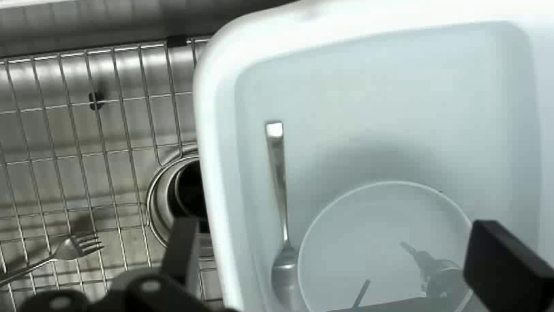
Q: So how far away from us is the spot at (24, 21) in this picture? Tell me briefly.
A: Maybe 42 centimetres.
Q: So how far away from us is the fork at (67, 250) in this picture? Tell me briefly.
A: Maybe 54 centimetres.
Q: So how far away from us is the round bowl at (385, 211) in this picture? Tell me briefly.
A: Maybe 51 centimetres.
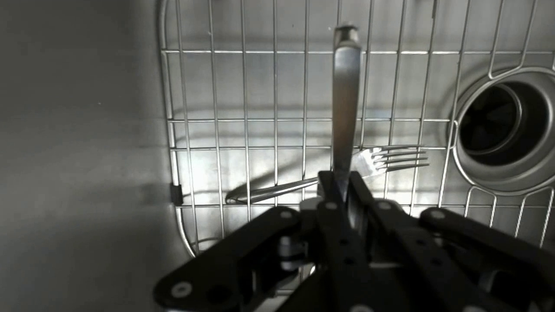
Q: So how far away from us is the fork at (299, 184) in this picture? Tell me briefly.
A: Maybe 31 centimetres.
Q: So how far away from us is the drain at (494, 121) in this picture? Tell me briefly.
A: Maybe 31 centimetres.
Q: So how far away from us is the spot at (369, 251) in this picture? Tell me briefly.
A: Maybe 13 centimetres.
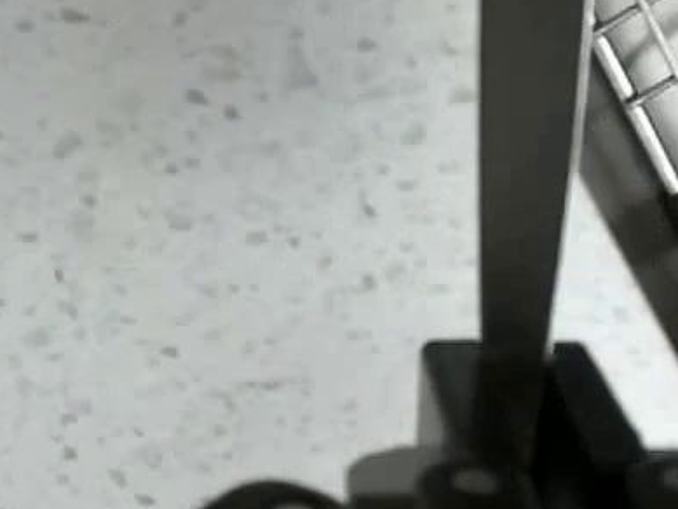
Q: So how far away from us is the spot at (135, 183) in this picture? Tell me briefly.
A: Maybe 20 centimetres.
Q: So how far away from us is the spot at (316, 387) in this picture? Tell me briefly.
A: Maybe 22 centimetres.
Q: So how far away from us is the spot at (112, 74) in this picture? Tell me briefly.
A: Maybe 20 centimetres.
